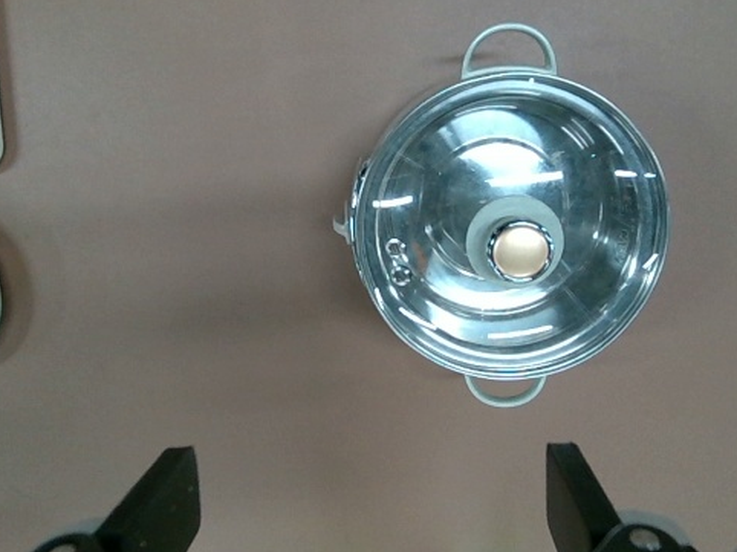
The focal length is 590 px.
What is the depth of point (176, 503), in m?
0.14
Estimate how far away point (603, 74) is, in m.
0.55
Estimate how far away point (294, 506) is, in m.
0.66
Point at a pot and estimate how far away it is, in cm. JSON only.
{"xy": [505, 225], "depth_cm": 41.2}
